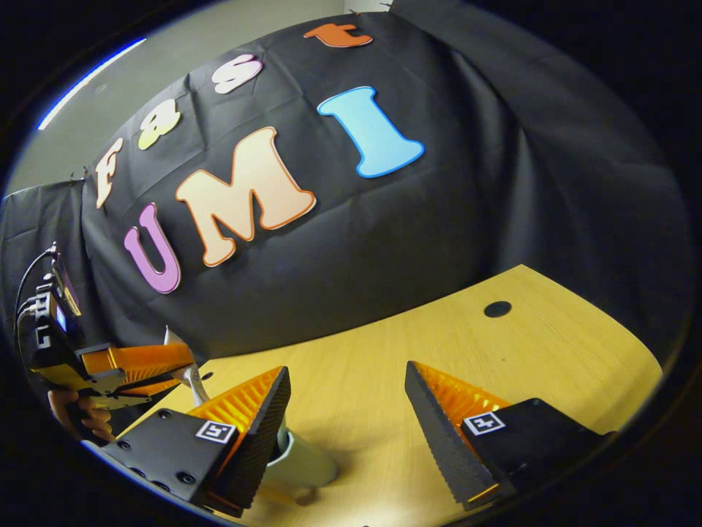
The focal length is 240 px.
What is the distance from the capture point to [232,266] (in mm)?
576

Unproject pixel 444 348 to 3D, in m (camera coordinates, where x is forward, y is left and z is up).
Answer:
(0.327, -0.148, -0.149)

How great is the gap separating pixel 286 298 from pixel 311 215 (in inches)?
9.63

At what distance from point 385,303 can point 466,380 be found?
32.2 cm

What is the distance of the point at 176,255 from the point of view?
23.01 inches

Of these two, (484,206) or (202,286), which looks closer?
(484,206)

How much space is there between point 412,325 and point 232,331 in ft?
1.715

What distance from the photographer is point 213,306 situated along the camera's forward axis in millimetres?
612

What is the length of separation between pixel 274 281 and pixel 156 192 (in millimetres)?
549

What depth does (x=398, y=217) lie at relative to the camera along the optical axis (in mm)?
504

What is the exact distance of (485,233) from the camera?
1.612ft

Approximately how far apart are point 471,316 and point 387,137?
0.465 m

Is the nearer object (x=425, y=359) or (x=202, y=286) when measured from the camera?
(x=425, y=359)

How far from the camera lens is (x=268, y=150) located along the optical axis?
0.504m

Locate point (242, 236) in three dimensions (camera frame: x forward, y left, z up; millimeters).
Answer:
(554, 277, 79)

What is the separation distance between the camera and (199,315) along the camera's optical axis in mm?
628

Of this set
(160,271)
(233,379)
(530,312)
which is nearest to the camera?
(530,312)

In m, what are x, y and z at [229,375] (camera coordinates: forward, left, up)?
(0.526, 0.340, -0.353)

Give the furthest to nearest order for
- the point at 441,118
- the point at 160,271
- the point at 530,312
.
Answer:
1. the point at 160,271
2. the point at 441,118
3. the point at 530,312

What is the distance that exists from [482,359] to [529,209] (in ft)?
1.476

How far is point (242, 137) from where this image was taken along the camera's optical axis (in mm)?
502

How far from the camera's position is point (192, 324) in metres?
0.640

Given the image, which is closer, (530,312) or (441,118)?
(530,312)
